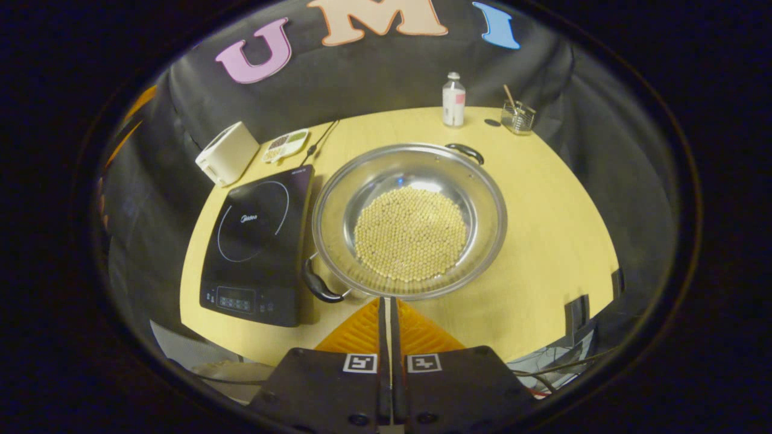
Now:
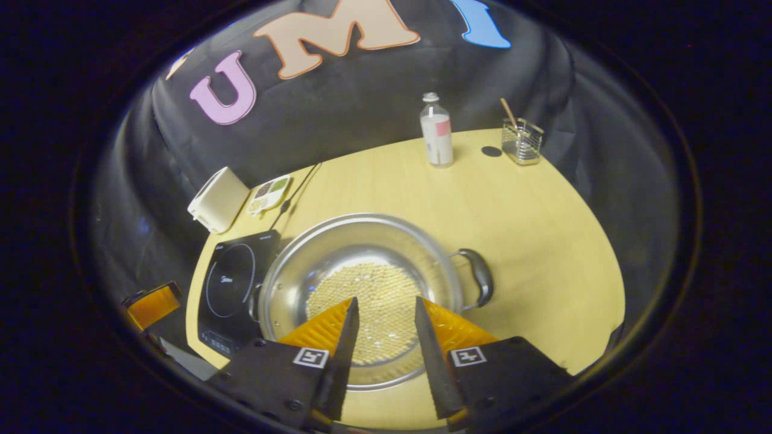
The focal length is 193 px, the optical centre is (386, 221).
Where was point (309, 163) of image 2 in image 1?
[326, 120]
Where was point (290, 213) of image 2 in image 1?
[315, 156]
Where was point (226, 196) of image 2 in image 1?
[238, 148]
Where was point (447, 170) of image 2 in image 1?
[459, 130]
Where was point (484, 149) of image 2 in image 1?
[486, 121]
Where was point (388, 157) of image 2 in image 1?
[405, 119]
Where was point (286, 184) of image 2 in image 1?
[305, 136]
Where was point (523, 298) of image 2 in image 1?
[532, 219]
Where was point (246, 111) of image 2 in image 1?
[275, 71]
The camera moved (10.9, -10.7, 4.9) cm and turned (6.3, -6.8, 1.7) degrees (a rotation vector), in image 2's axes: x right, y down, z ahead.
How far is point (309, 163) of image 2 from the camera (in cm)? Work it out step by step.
In image 1: (326, 120)
Lens distortion: too large to triangulate
Depth: about 58.6 cm
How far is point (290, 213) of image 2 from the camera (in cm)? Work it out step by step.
In image 1: (315, 156)
Lens distortion: too large to triangulate
Depth: about 45.9 cm
